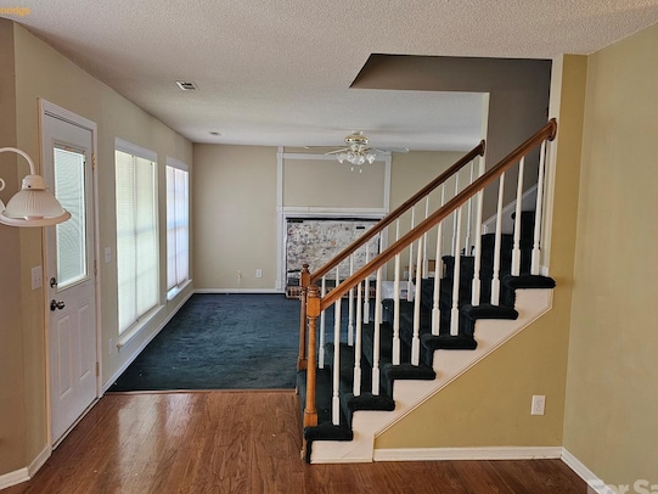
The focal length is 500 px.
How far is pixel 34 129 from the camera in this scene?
263 cm

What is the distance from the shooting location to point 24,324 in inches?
100

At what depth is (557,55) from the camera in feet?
9.29

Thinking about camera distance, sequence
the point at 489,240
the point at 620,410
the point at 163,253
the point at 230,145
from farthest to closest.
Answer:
1. the point at 230,145
2. the point at 163,253
3. the point at 489,240
4. the point at 620,410

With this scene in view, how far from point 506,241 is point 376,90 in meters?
1.47

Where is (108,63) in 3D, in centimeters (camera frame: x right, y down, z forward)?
(-138, -114, 315)

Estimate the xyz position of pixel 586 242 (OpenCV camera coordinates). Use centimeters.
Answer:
(141, -2, 277)

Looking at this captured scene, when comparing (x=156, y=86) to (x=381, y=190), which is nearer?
(x=156, y=86)

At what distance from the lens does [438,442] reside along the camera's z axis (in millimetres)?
2922

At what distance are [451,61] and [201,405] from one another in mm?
3025

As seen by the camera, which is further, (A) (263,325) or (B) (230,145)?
(B) (230,145)

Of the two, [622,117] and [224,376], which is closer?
[622,117]

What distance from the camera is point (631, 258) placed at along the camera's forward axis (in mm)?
2422

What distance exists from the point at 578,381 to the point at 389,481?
3.96 feet

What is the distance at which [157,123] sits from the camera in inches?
210

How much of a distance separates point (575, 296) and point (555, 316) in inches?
6.4

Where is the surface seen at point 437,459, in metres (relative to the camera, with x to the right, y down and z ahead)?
(0.63, 1.25, 2.93)

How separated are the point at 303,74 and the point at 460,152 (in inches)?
204

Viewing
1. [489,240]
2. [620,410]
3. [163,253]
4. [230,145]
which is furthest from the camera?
[230,145]

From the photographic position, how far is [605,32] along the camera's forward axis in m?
2.46

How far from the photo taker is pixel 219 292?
7.85m

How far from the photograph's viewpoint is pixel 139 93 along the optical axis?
397 cm

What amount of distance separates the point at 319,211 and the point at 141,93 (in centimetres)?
419
